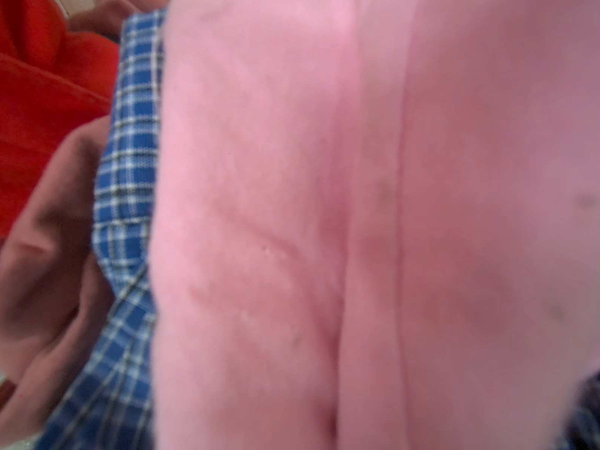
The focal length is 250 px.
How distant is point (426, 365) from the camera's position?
2.14 inches

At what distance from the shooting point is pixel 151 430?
0.05 meters

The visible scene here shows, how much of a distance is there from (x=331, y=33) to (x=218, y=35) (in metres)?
0.03

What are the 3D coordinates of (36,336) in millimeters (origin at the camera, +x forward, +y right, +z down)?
(67, -76, 30)

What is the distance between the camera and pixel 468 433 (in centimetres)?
5.3

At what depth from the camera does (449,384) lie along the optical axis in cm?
5.4

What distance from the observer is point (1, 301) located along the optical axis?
6.1cm

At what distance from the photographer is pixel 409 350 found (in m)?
0.06

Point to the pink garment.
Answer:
(365, 195)

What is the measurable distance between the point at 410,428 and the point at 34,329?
0.10 m

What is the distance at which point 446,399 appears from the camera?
5.3 centimetres

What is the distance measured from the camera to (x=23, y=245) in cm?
6.3

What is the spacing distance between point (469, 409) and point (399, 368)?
0.046 ft

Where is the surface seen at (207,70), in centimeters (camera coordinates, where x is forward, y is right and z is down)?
(5.1, -2.0, -3.0)
